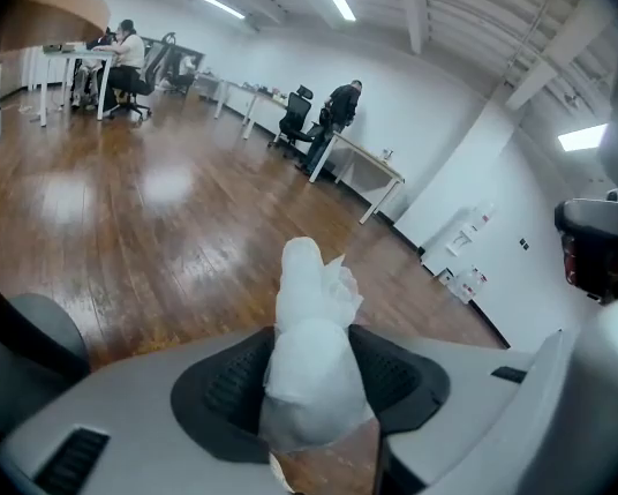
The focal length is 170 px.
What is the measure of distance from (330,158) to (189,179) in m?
2.65

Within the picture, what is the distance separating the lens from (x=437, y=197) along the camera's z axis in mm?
2253

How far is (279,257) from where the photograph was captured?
0.98 meters

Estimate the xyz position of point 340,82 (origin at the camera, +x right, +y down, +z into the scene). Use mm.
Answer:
(561, -3037, 2444)

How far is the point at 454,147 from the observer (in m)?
1.94

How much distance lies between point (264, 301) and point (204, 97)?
677.2cm

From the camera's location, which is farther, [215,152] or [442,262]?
[442,262]

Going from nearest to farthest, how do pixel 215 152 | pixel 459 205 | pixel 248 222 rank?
1. pixel 248 222
2. pixel 215 152
3. pixel 459 205

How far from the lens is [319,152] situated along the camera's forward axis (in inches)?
98.46

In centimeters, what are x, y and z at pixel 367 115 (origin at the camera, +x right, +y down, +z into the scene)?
(98.1, -223.9, 245.1)

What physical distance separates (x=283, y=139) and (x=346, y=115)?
5.261ft

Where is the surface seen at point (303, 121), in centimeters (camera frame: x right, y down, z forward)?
(-11.3, -234.8, 283.5)

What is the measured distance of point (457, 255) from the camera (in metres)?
2.11

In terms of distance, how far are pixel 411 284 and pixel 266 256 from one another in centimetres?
145.1

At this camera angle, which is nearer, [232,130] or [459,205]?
[459,205]

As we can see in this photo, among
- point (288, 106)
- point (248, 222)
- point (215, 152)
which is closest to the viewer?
point (248, 222)

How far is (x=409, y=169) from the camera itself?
95.24 inches

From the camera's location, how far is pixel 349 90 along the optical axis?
73.97 inches

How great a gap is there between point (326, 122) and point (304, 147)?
3.623ft

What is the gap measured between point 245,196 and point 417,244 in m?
2.69

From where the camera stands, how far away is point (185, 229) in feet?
2.58

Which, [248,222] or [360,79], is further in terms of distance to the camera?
[360,79]

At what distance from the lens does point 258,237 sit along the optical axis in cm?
101.9
